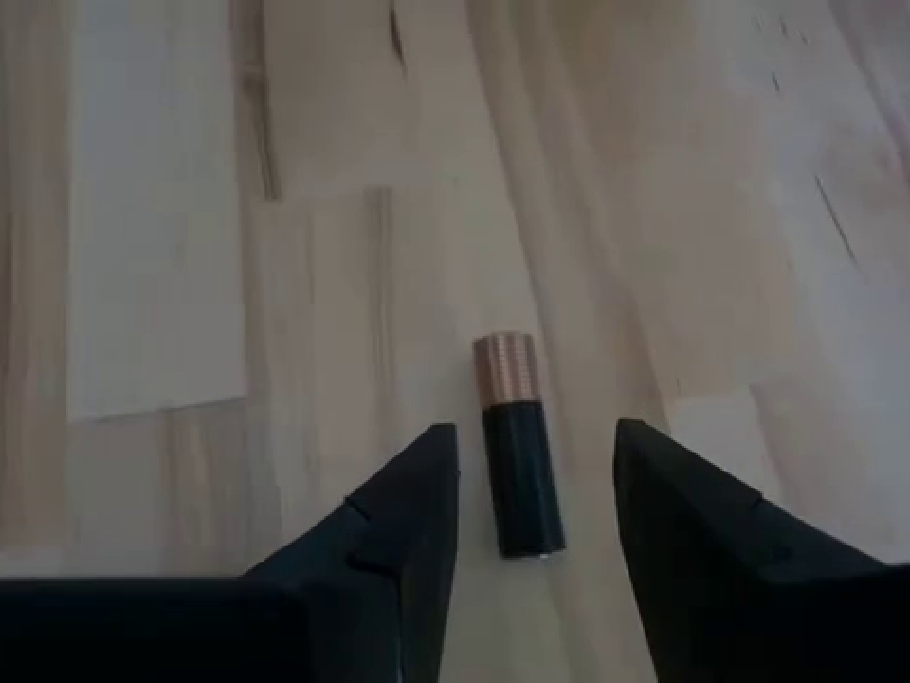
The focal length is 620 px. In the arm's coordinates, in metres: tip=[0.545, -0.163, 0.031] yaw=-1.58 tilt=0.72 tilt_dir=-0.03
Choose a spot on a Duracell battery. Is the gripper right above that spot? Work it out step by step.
Duracell battery: at (509, 382)
Where the gripper would land: (512, 470)
Error right in the picture ≈ 0.000 m
Error up in the picture ≈ 0.020 m
Picture right, in the arm's axes = (cos(yaw), sin(yaw)) = (cos(-1.58), sin(-1.58)) = (-0.009, -1.000)
Picture up, in the arm's axes = (-sin(yaw), cos(yaw)) = (1.000, -0.009)
Move = error right · picture right + error up · picture up = 0.000 · (-0.009, -1.000) + 0.020 · (1.000, -0.009) = (0.020, 0.000) m
Target = tip + move = (0.545, -0.163) + (0.020, 0.000) = (0.565, -0.163) m
Distance to move = √(0.020² + 0.000²) = 0.02000 m
Lined up (within 0.02 m)? 0.02000 ≥ 0.02, so no
